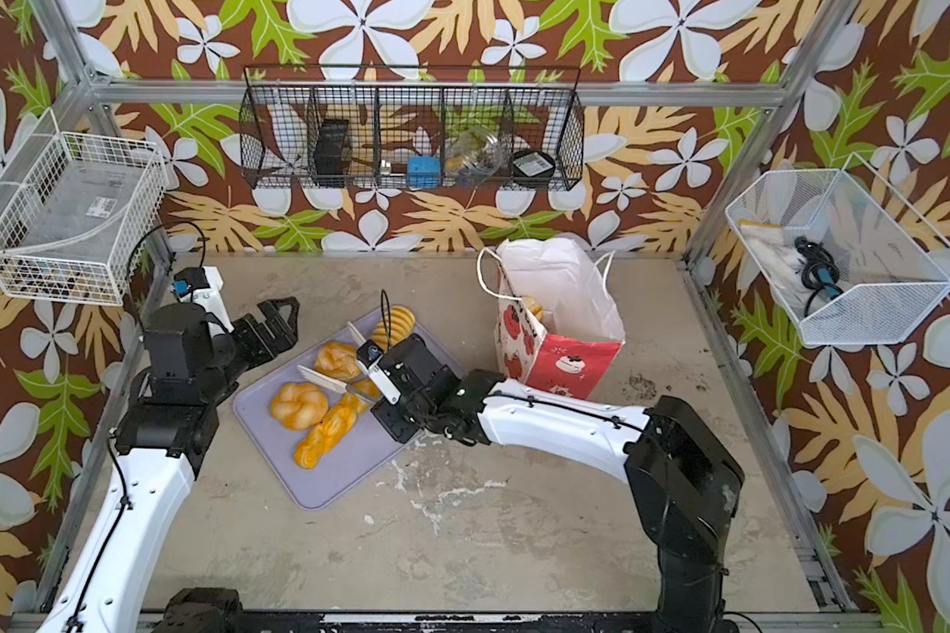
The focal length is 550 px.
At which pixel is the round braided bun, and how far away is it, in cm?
(297, 406), 96.0 cm
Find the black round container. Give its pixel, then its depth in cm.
(534, 166), 97.4 cm
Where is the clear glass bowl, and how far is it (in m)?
(476, 155), 0.978 m
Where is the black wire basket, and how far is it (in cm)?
(312, 128), 99.4 cm
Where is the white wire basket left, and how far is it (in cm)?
(75, 212), 81.0 cm
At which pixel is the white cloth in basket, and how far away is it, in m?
(774, 244), 0.881 m
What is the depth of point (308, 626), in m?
0.768
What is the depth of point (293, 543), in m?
0.851
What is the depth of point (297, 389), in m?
0.981
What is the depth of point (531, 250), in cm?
91.1
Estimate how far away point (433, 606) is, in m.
0.796
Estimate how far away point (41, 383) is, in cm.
85.2
